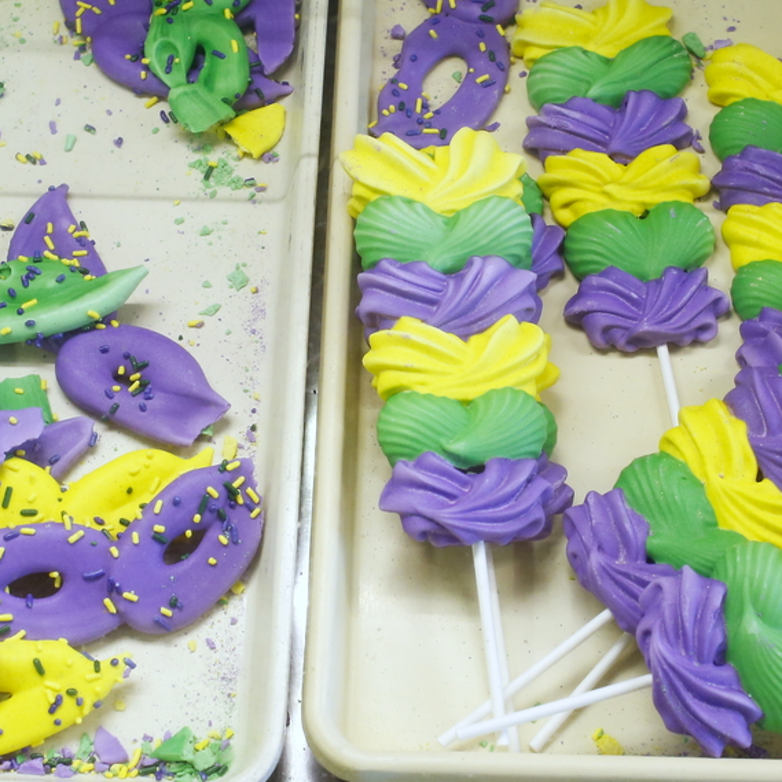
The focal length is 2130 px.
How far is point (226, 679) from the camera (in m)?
0.77
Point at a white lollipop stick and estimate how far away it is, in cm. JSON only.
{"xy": [551, 708], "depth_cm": 74.1}
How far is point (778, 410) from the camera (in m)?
0.77
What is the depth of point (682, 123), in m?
0.86
